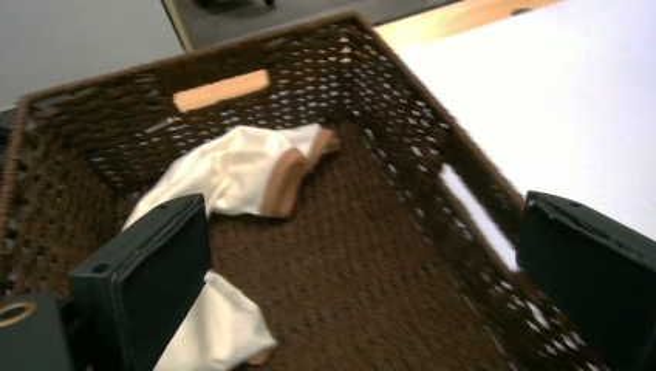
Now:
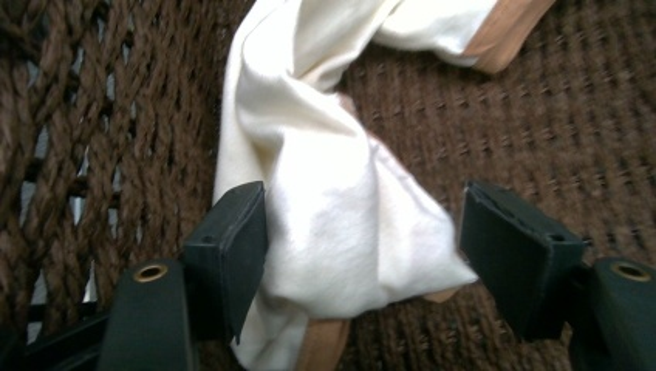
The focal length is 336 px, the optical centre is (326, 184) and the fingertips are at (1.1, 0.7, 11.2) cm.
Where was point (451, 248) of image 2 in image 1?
[257, 327]
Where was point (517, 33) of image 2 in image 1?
[285, 197]
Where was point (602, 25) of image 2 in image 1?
[343, 178]
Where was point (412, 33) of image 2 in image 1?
[231, 207]
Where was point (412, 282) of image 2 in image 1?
[231, 353]
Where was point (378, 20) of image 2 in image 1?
[212, 202]
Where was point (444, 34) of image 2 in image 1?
[247, 206]
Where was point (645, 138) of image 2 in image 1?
[370, 237]
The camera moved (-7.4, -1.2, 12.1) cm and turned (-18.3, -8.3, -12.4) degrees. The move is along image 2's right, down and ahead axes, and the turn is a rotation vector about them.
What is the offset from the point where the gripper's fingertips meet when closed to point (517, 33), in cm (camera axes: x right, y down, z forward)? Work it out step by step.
Same point in image 1: (285, 197)
Lens distortion: small
Corrected for the turn = (285, 197) rotated by (18.3, 8.3, 12.4) degrees = (343, 84)
Disparity in x = 343 - 517 = -174 px
Pixels from centre = 343 - 326 = 17 px
Depth = (focal length × move right - pixels from centre × move ahead) / disparity = (336 × (-7.4) - 17 × 12.1) / (-174) = (-2486.4 - 205.7) / (-174) = -2692.1 / (-174) = 15.5 cm
Right of the camera ≈ 8.9 cm
Down from the camera ≈ -7.1 cm
Offset = (right, down, depth) - fingertips = (8.9, -7.1, 15.5) - (1.1, 0.7, 11.2) = (7.8, -7.8, 4.3) cm
Between the fingers? no
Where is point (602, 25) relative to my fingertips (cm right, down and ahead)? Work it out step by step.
Same point in image 1: (343, 178)
Lens distortion: small
Corrected for the turn = (343, 178) rotated by (18.3, 8.3, 12.4) degrees = (408, 75)
Disparity in x = 408 - 602 = -194 px
Pixels from centre = 408 - 326 = 82 px
Depth = (focal length × move right - pixels from centre × move ahead) / disparity = (336 × (-7.4) - 82 × 12.1) / (-194) = (-2486.4 - 992.2) / (-194) = -3478.6 / (-194) = 17.9 cm
Right of the camera ≈ 14.9 cm
Down from the camera ≈ -8.6 cm
Offset = (right, down, depth) - fingertips = (14.9, -8.6, 17.9) - (1.1, 0.7, 11.2) = (13.8, -9.3, 6.7) cm
Between the fingers? no
